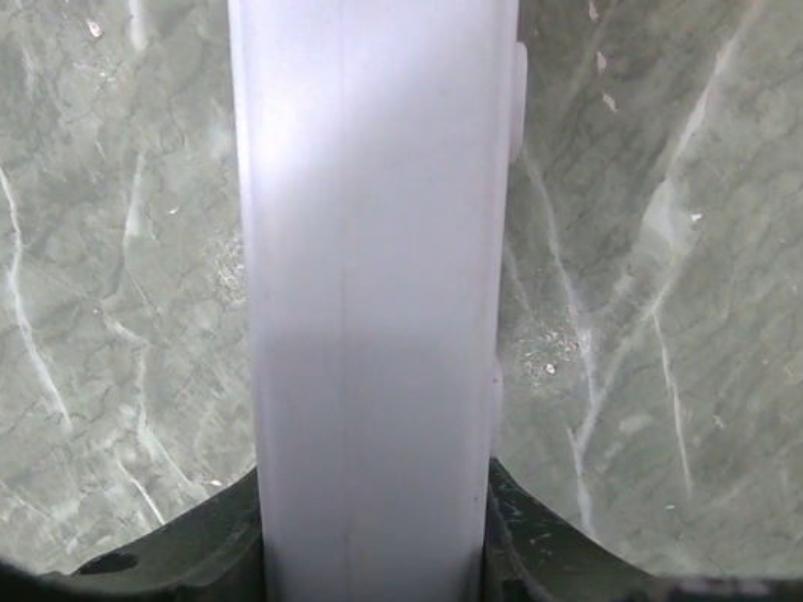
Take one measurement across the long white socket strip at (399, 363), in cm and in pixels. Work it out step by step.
Actual span ≈ 3.0 cm
Edge pixels: (253, 363), (493, 363)
Span in pixels = 493 - 253 = 240 px
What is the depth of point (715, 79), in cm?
14.8
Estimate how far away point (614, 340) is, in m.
0.173
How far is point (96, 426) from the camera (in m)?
0.186
